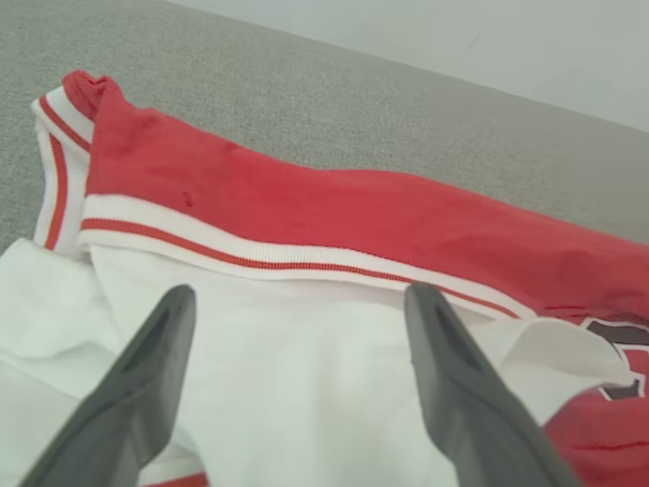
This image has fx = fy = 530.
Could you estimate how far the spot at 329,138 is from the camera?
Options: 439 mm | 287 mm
287 mm
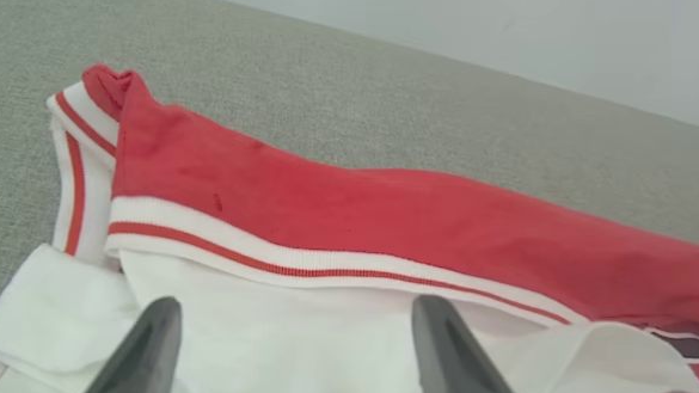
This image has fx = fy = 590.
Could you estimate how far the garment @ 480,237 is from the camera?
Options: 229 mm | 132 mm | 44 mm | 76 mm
229 mm
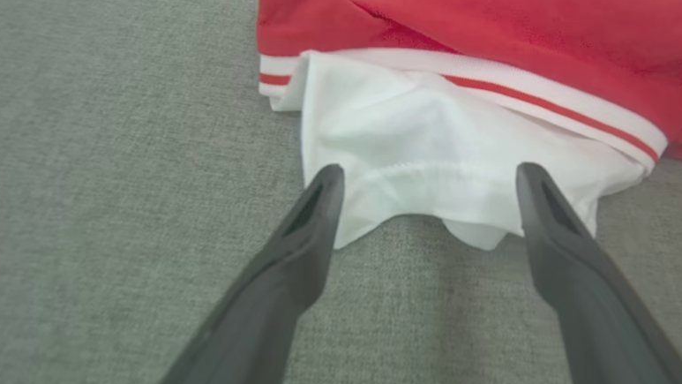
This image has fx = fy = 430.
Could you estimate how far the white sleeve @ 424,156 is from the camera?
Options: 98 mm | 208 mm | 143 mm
143 mm
